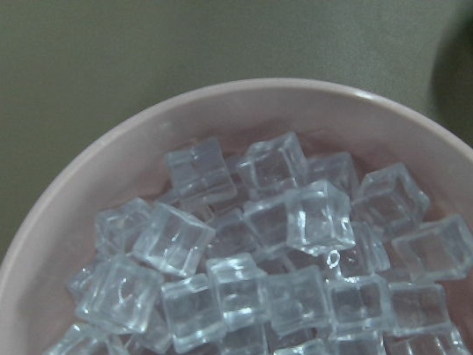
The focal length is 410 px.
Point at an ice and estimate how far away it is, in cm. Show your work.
Pixel: (319, 229)
Opposite edges: (313, 182), (321, 253)
Apparent span = √((321 - 313)² + (253 - 182)²) = 71 px
True span ≈ 2.9 cm
Depth = focal length · true span / apparent span = 410 · 2.9 / 71 = 16.7 cm
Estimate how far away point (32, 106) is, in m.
0.243
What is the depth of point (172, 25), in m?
0.245
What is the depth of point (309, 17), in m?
0.244
